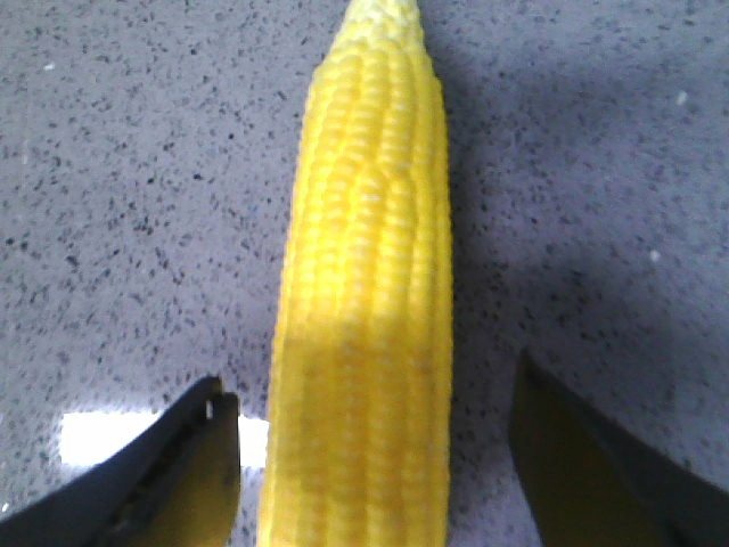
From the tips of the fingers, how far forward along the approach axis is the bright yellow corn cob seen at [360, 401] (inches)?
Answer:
0.7in
